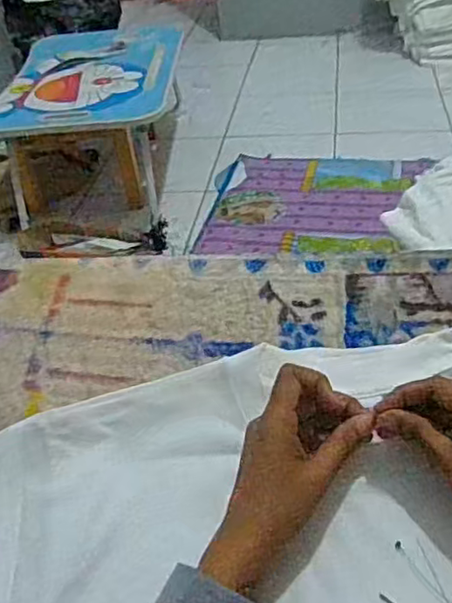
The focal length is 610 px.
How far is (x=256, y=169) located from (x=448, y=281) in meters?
1.041

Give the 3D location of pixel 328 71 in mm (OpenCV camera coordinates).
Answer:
(341, -760, 2061)

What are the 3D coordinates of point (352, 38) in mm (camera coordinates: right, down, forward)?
(468, -970, 2302)

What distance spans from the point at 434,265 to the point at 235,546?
33.2 cm

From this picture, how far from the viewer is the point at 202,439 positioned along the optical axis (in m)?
0.462

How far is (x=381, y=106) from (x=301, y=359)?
1556 mm

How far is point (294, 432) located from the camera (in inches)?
15.48

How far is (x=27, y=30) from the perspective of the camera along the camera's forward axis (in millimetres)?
1942

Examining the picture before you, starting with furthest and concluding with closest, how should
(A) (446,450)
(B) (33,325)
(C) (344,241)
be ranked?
(C) (344,241) > (B) (33,325) > (A) (446,450)

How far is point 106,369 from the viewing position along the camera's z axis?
53.9cm

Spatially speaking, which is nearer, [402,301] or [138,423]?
[138,423]

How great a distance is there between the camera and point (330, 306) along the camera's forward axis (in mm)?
550

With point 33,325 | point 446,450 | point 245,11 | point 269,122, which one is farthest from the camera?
point 245,11

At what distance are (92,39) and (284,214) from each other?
0.685 m

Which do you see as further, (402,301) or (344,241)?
(344,241)

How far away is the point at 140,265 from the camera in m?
0.617

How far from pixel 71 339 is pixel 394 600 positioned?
0.349 metres

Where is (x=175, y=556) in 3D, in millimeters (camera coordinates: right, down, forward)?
(-36, 181, 428)

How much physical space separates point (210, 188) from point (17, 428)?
1096 millimetres

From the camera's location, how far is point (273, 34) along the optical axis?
8.080 ft

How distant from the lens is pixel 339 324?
53.6 cm

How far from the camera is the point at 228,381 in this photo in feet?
1.561
